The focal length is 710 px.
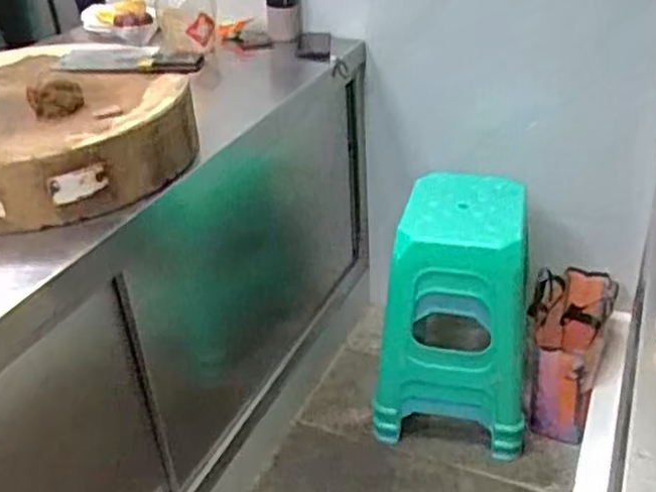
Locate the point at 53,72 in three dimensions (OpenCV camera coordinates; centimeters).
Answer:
(-54.8, -34.8, 145.1)

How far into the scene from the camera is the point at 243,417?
65.42 inches

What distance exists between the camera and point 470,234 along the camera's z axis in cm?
145.3

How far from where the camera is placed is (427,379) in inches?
63.41

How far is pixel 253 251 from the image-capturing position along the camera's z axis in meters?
1.871

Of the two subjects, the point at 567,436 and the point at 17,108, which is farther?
the point at 567,436

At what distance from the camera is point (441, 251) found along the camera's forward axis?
4.705ft

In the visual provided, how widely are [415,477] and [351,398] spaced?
1.046 feet

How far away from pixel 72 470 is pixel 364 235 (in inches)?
57.11

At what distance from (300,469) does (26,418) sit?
0.659m

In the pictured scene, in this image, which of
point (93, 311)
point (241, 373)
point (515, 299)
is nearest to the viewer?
point (93, 311)

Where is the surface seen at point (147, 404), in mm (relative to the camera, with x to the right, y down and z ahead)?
(-327, 288, 1308)

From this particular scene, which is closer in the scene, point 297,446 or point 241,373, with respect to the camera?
point 297,446

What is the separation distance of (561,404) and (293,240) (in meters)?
0.786

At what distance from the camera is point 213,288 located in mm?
1899

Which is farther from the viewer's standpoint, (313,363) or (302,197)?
(313,363)

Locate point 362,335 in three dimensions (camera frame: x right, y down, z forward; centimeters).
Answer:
(9.8, 25.3, 201.5)

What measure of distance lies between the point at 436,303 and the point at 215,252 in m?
0.611

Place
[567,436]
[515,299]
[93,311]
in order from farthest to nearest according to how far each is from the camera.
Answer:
[567,436]
[515,299]
[93,311]

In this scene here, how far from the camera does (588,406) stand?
64.54 inches

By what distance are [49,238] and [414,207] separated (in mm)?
784

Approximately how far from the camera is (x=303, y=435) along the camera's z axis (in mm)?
1769

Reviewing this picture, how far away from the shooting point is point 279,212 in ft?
5.860
